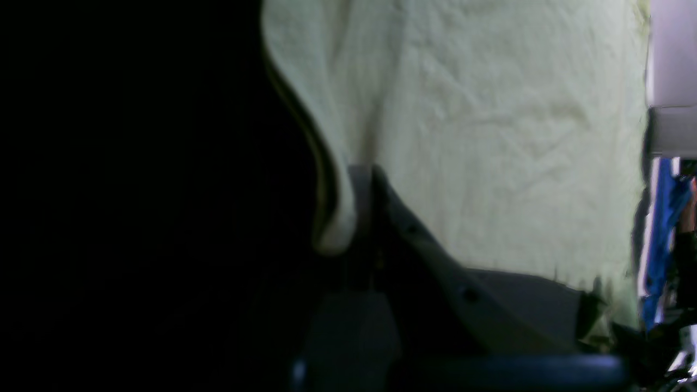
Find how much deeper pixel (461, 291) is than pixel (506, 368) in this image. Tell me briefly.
My estimate is 0.022 metres.
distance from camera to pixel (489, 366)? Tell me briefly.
Approximately 0.043 metres.
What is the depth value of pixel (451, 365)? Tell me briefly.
0.043 metres, roughly.
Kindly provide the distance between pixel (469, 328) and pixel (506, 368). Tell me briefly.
That's roughly 0.013 metres.
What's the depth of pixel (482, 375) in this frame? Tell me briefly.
Estimated at 0.042 metres.
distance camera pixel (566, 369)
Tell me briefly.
0.043 metres or so.
